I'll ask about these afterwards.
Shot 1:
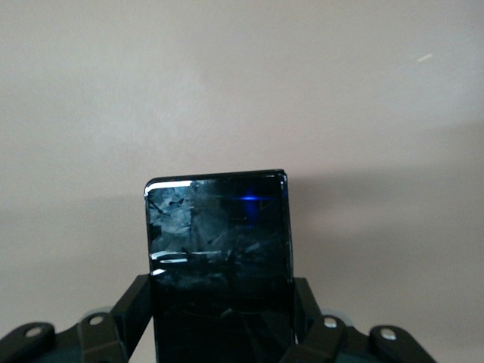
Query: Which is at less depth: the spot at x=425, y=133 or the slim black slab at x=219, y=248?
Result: the slim black slab at x=219, y=248
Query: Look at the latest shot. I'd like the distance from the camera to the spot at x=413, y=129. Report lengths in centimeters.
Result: roughly 25.9 cm
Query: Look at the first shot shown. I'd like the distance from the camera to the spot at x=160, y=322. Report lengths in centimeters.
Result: roughly 14.8 cm
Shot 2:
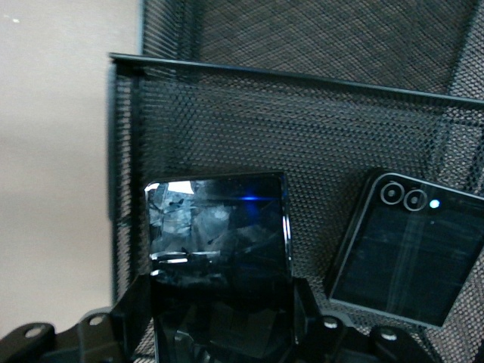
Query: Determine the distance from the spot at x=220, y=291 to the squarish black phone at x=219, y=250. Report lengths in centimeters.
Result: roughly 2.1 cm
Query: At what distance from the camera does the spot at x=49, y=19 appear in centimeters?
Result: roughly 26.8 cm
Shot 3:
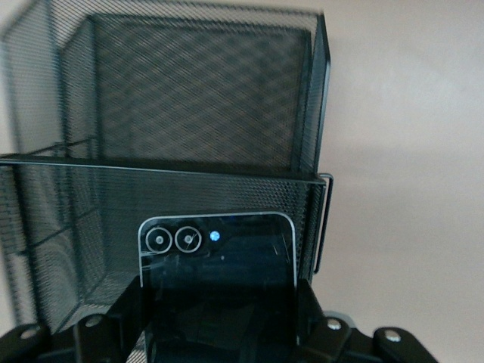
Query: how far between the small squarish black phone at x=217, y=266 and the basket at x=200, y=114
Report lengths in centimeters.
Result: roughly 24.0 cm
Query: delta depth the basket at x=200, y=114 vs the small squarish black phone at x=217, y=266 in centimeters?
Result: roughly 20.2 cm
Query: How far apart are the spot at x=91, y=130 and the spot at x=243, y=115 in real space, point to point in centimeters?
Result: roughly 18.0 cm
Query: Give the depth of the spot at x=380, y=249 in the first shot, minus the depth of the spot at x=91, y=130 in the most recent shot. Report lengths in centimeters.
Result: -6.9 cm
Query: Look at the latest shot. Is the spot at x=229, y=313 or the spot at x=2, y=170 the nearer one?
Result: the spot at x=229, y=313
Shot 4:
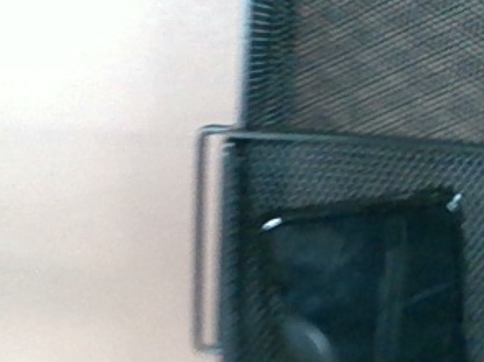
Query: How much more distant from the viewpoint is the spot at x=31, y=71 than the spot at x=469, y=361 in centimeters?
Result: roughly 14.3 cm
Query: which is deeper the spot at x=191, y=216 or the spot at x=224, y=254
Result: the spot at x=191, y=216
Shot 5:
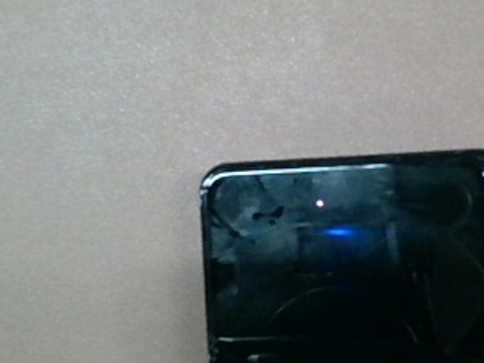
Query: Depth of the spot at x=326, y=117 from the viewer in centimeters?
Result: roughly 16.2 cm
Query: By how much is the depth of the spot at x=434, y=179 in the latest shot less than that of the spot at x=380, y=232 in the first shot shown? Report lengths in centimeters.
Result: 12.6 cm
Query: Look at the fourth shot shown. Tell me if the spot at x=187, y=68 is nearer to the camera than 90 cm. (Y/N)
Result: Y
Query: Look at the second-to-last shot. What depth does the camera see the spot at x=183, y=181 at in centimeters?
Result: roughly 37.7 cm
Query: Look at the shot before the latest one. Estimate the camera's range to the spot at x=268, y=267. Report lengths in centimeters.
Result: roughly 23.7 cm
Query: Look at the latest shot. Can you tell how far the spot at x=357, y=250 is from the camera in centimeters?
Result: roughly 14.8 cm
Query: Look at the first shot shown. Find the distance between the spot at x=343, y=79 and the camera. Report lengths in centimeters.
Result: roughly 25.4 cm
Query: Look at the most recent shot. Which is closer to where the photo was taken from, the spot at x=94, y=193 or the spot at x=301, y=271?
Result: the spot at x=301, y=271
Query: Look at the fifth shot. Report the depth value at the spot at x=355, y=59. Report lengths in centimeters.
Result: roughly 16.0 cm
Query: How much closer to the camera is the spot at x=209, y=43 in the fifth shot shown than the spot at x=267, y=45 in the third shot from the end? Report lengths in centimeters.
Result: 15.8 cm
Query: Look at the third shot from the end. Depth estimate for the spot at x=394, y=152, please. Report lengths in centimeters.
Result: roughly 36.1 cm
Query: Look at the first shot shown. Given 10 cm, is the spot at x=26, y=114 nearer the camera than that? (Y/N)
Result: N
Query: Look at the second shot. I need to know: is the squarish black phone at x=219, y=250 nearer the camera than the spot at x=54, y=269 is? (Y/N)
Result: Y
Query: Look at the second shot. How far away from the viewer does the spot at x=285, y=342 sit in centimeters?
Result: roughly 14.6 cm
